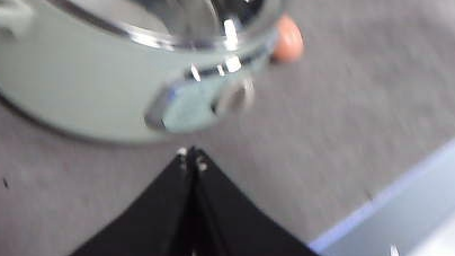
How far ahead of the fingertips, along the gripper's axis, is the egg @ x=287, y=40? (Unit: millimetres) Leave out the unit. 401
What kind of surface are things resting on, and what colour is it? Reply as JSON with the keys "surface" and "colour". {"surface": "flat countertop or tabletop", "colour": "dark grey-brown"}
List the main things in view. Pale green cooker with a clear lid, orange-brown rounded object, black gripper
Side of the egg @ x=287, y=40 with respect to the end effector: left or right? right
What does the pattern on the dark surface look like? It is a mottled grey-brown with faint lighter patches.
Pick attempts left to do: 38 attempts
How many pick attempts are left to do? There are 38 attempts left to do.
